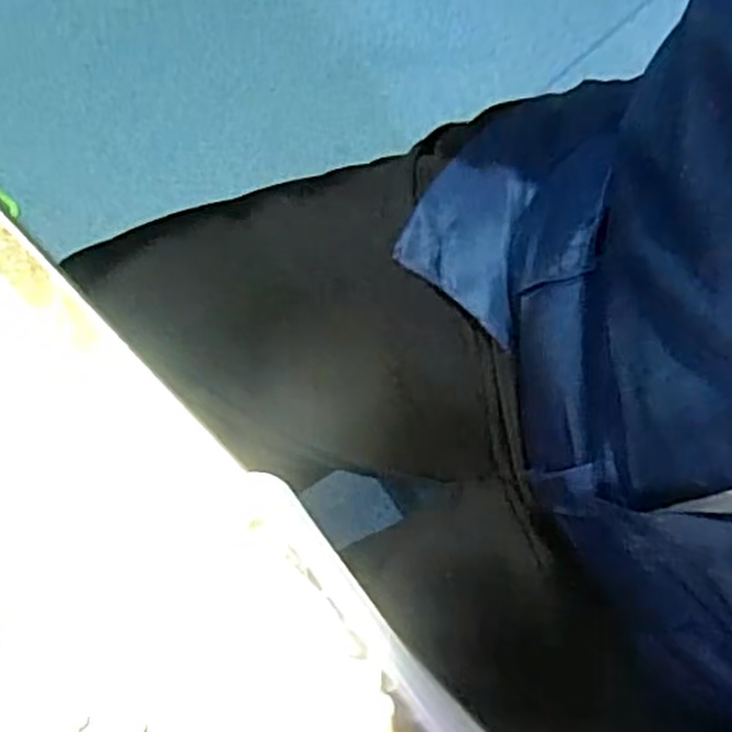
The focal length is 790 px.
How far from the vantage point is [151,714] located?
10.57 inches

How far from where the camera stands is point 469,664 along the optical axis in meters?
0.414

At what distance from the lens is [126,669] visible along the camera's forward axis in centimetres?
27.6

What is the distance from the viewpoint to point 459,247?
44.6 cm

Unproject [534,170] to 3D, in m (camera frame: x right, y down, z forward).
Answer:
(0.091, -0.105, 0.448)

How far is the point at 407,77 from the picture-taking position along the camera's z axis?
1262 millimetres

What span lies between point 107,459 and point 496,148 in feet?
0.967

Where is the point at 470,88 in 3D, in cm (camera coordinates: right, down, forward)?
(15.8, -42.7, 127.7)

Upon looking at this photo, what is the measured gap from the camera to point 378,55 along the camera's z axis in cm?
125.5

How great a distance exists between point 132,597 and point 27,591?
0.135ft

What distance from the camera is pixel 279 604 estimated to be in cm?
28.8

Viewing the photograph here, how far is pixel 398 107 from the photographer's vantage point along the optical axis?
4.117 feet

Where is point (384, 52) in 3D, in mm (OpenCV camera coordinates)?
(25, -476, 1255)

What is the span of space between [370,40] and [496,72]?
0.662 ft

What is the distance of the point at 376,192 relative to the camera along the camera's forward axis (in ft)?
1.628
